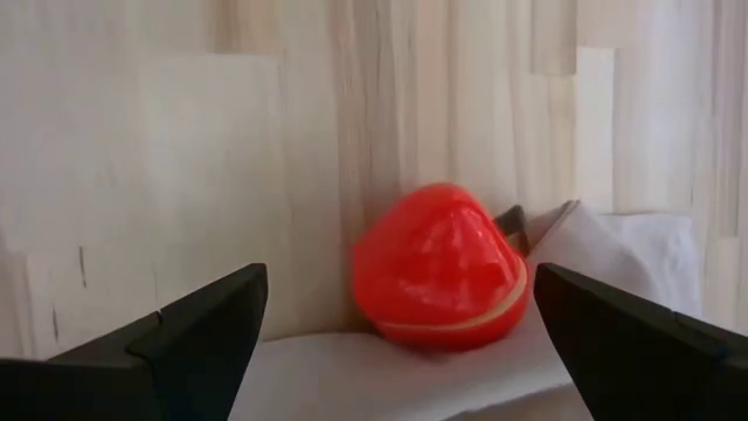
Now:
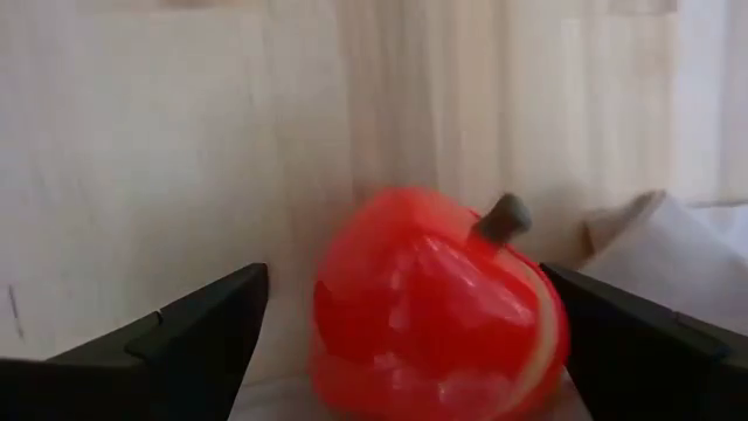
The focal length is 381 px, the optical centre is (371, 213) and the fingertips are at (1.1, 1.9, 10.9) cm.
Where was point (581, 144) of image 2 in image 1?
[510, 165]
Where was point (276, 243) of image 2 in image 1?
[282, 233]
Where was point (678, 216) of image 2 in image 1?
[587, 220]
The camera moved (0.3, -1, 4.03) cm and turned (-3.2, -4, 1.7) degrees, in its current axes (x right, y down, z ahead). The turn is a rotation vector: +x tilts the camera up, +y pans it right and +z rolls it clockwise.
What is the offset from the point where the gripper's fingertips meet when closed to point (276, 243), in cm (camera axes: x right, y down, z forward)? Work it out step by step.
Same point in image 1: (282, 233)
Lens distortion: small
With the camera's turn undone = (282, 233) rotated by (3.2, 4, -1.7) degrees = (310, 214)
Shift in x = 310 - 276 = 34 px
Pixels from centre = 310 - 371 = -61 px
Depth = (focal length · move right - pixels from centre · move ahead) / shift = (381 · 0.3 - (-61) · 4.03) / 34 = (114.3 - (-245.83)) / 34 = 360.13 / 34 = 10.6 cm
Right of the camera = (x - centre x) · depth / focal length = (276 - 371) · 10.6 / 381 = -2.6 cm
Down from the camera = (y - centre y) · depth / focal length = (243 - 213) · 10.6 / 381 = 0.8 cm
Offset = (right, down, depth) - fingertips = (-2.6, 0.8, 10.6) - (1.1, 1.9, 10.9) = (-3.7, -1.1, -0.3) cm
Between the fingers? maybe
